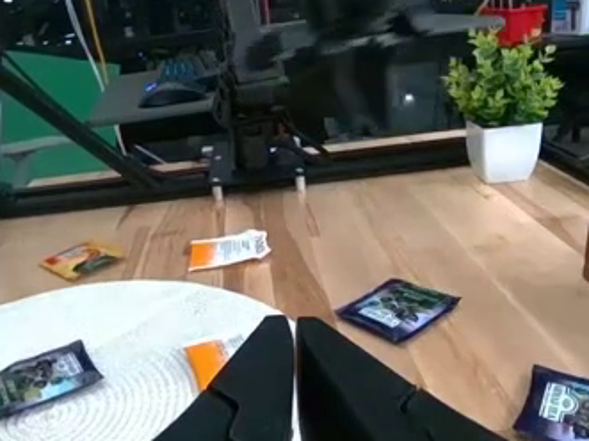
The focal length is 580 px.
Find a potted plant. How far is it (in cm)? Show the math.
Pixel: (502, 89)
Opposite edges: (473, 168), (514, 47)
Size in pixels = √((514 - 473)² + (168 - 47)²) = 128 px
Actual size ≈ 14.4 cm
Distance = focal length · actual size / size in pixels = 580 · 14.4 / 128 = 65.2 cm
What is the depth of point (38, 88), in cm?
71.6
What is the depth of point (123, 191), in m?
0.755
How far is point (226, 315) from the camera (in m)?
0.461
